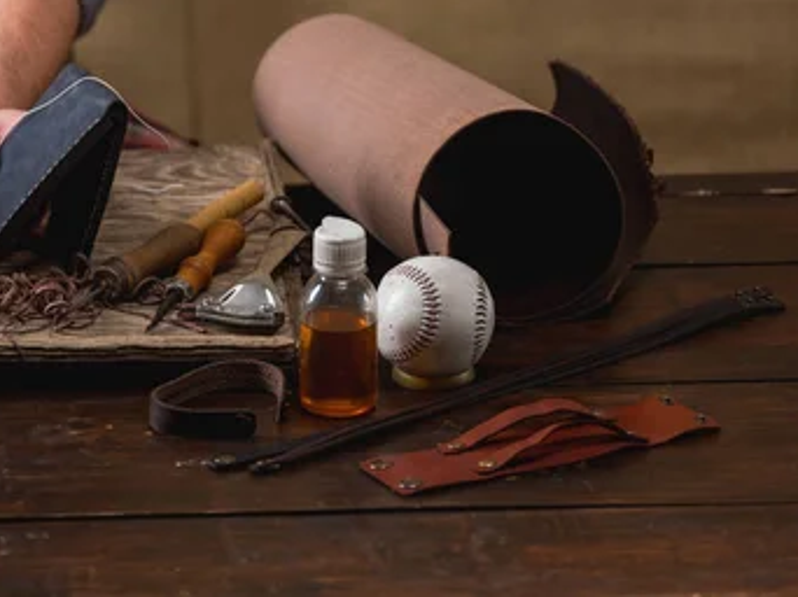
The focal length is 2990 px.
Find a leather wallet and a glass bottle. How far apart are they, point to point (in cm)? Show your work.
Leather wallet: at (52, 171), depth ~ 191.1 cm
Glass bottle: at (339, 325), depth ~ 178.9 cm
Gap across the image ~ 19.6 cm
Depth gap = 191.1 - 178.9 = 12.2 cm
Straight-line distance = sqrt(gap across the image**2 + depth gap**2) = sqrt(19.6**2 + 12.2**2) = 23.1 cm
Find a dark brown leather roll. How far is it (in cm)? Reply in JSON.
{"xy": [465, 164], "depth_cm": 207.0}
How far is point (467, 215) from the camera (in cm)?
204.8
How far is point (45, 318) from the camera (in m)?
1.867
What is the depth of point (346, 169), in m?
2.053
